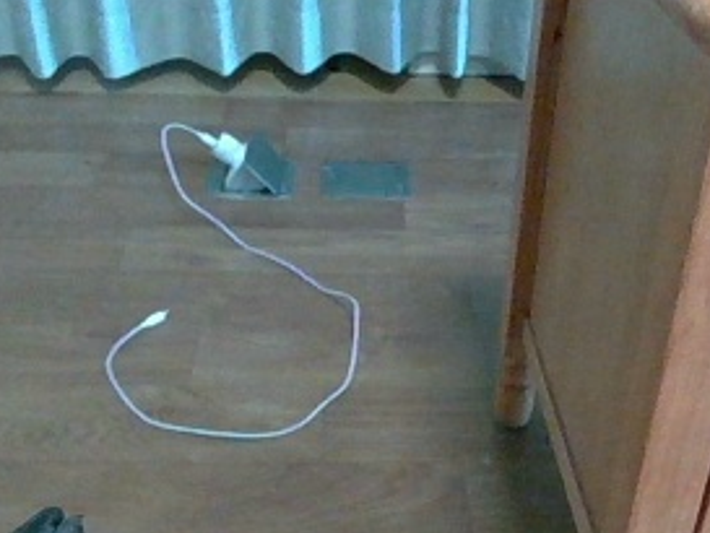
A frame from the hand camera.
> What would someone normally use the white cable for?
It is normally used to charge or power an electronic device.
> What depth would a depth sensor at the camera report for pixel (339, 185)?
roughly 1.46 metres
> From this vantage point, how far off is pixel (547, 339)?
roughly 0.81 metres
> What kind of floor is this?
A brown wood-look floor
> If I'm looking through this camera, how far away is the floor socket @ (256, 172)?
roughly 1.45 metres
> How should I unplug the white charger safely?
Grip the plug, don't pull the cord
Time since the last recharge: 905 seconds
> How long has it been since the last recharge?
905 seconds
